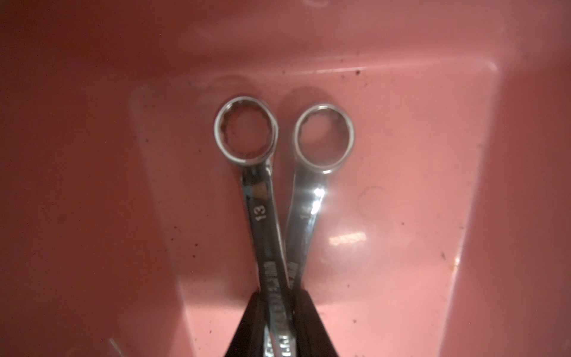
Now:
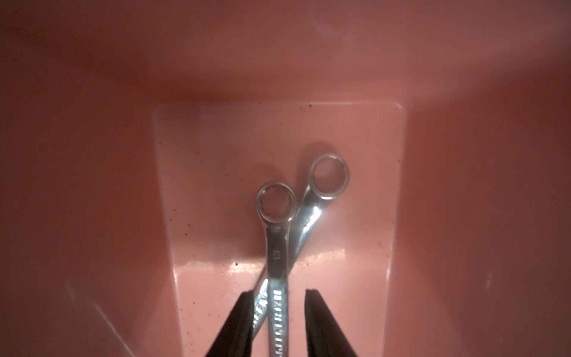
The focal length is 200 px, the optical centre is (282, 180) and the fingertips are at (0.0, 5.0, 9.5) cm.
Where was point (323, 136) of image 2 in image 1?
[373, 115]
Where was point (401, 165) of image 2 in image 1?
[482, 152]
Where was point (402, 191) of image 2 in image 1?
[479, 189]
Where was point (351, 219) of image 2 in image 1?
[405, 225]
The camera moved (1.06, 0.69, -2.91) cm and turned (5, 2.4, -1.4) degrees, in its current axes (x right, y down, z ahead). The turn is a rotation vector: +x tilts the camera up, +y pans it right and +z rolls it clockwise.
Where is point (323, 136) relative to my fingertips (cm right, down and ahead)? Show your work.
In image 1: (373, 115)
Lens distortion: small
Without the rotation = (373, 115) rotated by (-5, -2.4, 1.4) degrees = (362, 137)
Disparity in x = 362 - 323 = 39 px
Pixels from centre = 362 - 282 = 80 px
Depth = (focal length * move right - pixels from centre * move ahead) / disparity = (200 * 1.06 - 80 * (-2.91)) / 39 = (212 - (-232.8)) / 39 = 444.8 / 39 = 11.4 cm
Right of the camera = (x - centre x) * depth / focal length = (323 - 282) * 11.4 / 200 = 2.3 cm
Down from the camera = (y - centre y) * depth / focal length = (136 - 180) * 11.4 / 200 = -2.5 cm
Offset = (right, down, depth) - fingertips = (2.3, -2.5, 11.4) - (0.0, 5.0, 9.5) = (2.3, -7.5, 1.9) cm
Would the fingertips close on that exact spot? no
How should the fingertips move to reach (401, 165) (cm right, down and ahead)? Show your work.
In image 1: (482, 152)
Lens distortion: small
Without the rotation = (482, 152) rotated by (-5, -2.4, 1.4) degrees = (465, 175)
Disparity in x = 465 - 401 = 64 px
Pixels from centre = 465 - 282 = 183 px
Depth = (focal length * move right - pixels from centre * move ahead) / disparity = (200 * 1.06 - 183 * (-2.91)) / 64 = (212 - (-532.53)) / 64 = 744.53 / 64 = 11.6 cm
Right of the camera = (x - centre x) * depth / focal length = (401 - 282) * 11.6 / 200 = 6.9 cm
Down from the camera = (y - centre y) * depth / focal length = (165 - 180) * 11.6 / 200 = -0.9 cm
Offset = (right, down, depth) - fingertips = (6.9, -0.9, 11.6) - (0.0, 5.0, 9.5) = (6.9, -5.9, 2.1) cm
Would the fingertips close on that exact spot? no
